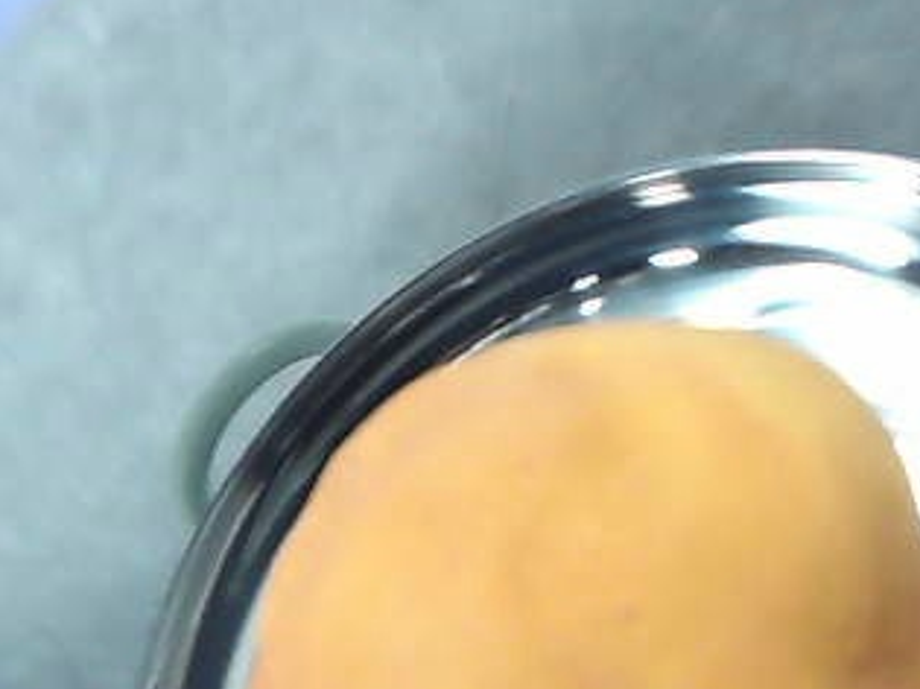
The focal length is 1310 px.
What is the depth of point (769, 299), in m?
0.289
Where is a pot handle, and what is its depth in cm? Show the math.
Position in the image: (194, 465)
Edge pixels: (182, 479), (304, 323)
Size in the image = √((304 - 182)² + (479 - 323)²) = 198 px
Actual size ≈ 7.5 cm
Depth = focal length × actual size / size in the image = 1310 × 7.5 / 198 = 49.6 cm
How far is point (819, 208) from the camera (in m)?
0.276
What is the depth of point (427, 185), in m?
0.515
